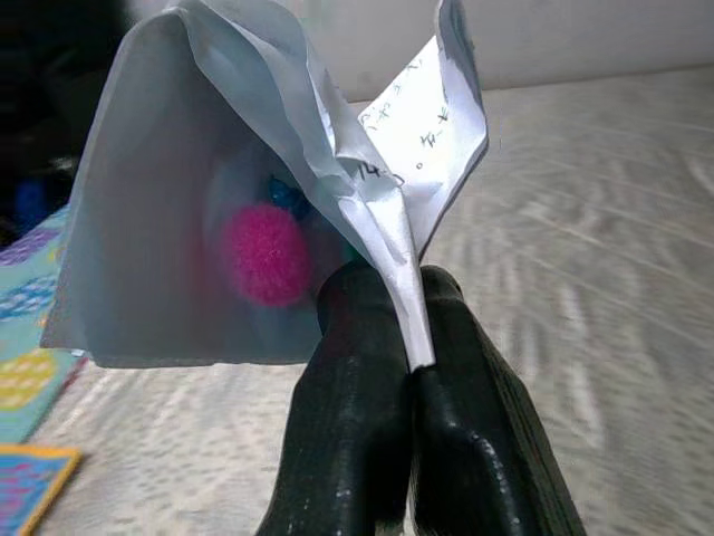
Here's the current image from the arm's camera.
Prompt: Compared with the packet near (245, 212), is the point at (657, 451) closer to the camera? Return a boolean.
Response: false

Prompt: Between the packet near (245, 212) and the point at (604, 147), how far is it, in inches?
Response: 37.9 inches

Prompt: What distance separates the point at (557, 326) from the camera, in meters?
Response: 0.549 meters

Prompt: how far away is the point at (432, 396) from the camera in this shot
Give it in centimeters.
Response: 6.0 centimeters

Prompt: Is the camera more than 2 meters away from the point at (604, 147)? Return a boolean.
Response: false

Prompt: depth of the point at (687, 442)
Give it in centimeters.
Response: 41.3 centimeters

